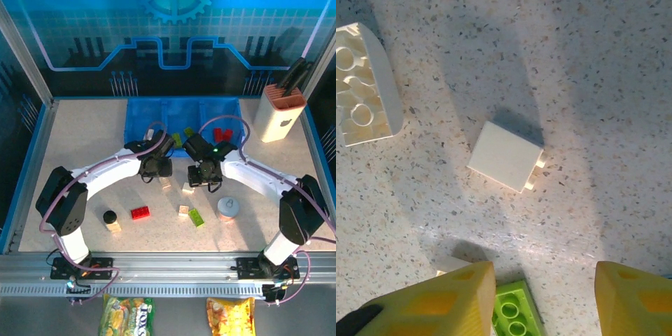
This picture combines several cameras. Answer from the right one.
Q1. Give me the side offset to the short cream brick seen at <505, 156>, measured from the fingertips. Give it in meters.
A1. Close to 0.023 m to the left.

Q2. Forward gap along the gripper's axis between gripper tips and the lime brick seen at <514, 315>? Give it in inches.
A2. The lime brick seen at <514, 315>: 2.4 in.

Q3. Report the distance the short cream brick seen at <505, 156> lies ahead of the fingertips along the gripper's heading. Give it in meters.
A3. I'd say 0.086 m.

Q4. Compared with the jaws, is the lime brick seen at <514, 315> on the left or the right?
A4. Looks like left.

